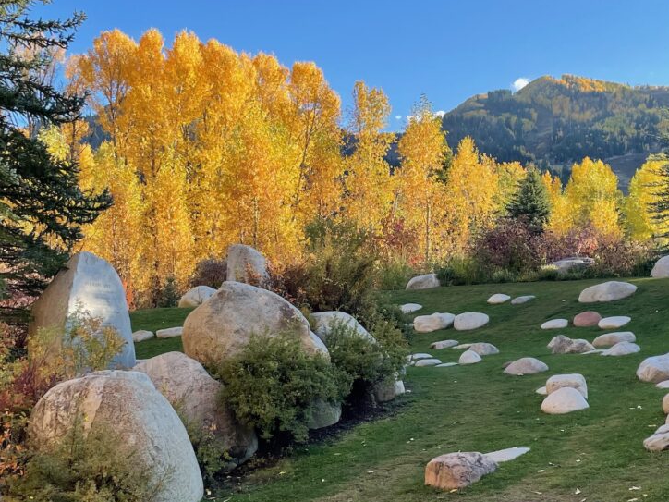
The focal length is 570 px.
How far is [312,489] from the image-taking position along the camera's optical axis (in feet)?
14.4

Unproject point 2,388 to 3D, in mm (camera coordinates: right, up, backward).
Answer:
(-2547, -1062, -4641)

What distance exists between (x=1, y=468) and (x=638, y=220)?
130 ft

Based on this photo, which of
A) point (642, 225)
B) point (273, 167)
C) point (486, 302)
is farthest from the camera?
point (642, 225)

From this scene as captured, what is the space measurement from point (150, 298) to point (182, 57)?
37.5 ft

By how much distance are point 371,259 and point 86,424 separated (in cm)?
543

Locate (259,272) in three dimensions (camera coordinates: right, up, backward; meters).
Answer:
(-1.27, -0.36, -9.86)

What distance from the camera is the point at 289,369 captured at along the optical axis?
5.56m

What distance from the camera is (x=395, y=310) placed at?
910cm

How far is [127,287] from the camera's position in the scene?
17.2m

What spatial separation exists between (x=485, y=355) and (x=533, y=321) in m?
2.42

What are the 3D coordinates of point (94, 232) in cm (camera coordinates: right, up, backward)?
(-710, 55, -1768)

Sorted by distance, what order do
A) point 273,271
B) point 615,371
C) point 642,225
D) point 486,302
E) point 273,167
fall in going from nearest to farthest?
point 615,371 < point 273,271 < point 486,302 < point 273,167 < point 642,225

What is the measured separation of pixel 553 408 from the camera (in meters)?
5.35

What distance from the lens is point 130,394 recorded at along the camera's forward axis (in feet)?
13.7

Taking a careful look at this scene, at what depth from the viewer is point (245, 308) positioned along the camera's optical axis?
6329 mm

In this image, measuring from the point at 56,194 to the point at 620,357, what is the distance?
715cm

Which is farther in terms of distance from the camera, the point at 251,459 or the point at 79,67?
the point at 79,67

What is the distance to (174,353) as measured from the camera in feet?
19.2

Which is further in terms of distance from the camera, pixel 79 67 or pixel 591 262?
pixel 79 67

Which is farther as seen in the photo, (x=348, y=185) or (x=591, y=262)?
(x=348, y=185)

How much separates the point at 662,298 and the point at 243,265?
786cm

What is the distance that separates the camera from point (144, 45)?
25.3 meters
